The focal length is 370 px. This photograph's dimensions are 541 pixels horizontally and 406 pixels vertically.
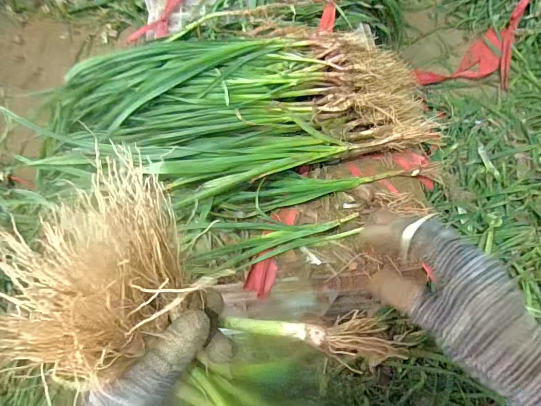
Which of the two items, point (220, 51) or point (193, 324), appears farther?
point (220, 51)

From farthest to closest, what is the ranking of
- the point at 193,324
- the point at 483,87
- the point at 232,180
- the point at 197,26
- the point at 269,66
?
the point at 483,87 > the point at 197,26 > the point at 269,66 > the point at 232,180 > the point at 193,324

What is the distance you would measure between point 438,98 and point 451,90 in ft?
0.224

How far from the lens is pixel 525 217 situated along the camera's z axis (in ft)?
2.381

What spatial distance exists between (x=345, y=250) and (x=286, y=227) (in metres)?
0.082

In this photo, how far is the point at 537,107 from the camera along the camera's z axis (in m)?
0.982

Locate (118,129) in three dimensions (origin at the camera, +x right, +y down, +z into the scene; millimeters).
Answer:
(-215, -103, 517)

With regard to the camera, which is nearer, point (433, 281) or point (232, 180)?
point (433, 281)

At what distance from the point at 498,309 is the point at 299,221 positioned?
284 millimetres

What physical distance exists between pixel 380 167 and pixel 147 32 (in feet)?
1.613

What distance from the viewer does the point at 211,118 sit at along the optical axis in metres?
0.515

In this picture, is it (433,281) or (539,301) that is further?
(539,301)

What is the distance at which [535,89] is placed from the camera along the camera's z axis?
101.4 cm

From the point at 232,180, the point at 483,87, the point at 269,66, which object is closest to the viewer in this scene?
the point at 232,180

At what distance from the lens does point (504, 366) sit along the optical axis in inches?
8.54

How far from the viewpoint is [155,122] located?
0.523 m

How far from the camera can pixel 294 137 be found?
50.4 centimetres

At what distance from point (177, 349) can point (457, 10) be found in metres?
1.357

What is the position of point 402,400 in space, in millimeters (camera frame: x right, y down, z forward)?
(232, 347, 644)

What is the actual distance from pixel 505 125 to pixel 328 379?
28.87 inches

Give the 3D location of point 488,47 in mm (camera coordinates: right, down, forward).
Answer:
(648, -462, 1088)

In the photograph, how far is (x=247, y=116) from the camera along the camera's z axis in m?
0.514

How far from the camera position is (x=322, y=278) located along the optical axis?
0.465 metres
